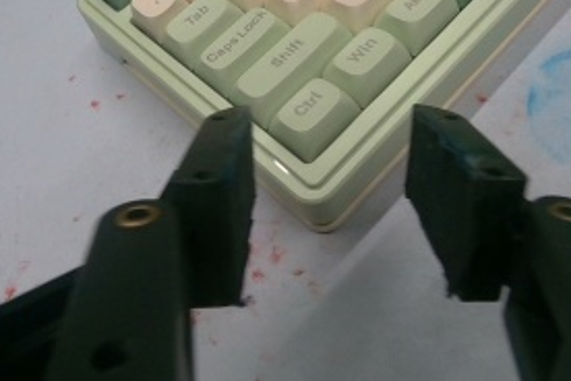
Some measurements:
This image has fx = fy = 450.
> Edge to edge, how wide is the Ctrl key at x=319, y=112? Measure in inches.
The real-world width of the Ctrl key at x=319, y=112 is close to 0.9 in.
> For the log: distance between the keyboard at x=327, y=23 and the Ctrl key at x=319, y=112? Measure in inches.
The distance from the keyboard at x=327, y=23 to the Ctrl key at x=319, y=112 is 1.3 in.
